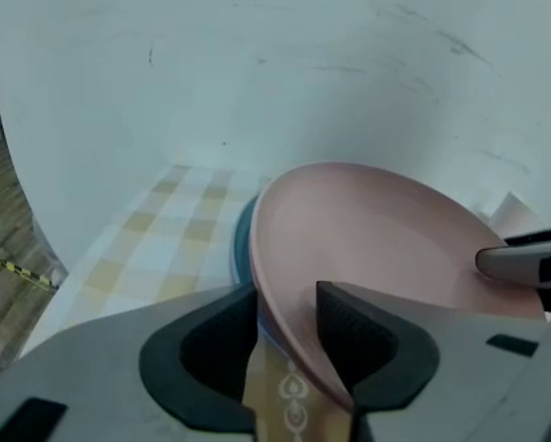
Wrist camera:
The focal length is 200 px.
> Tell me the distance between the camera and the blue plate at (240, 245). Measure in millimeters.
Roughly 161mm
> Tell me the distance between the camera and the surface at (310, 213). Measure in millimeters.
Roughly 148mm
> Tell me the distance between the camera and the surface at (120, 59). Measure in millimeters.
Roughly 193mm
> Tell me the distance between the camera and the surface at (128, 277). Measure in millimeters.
Roughly 153mm
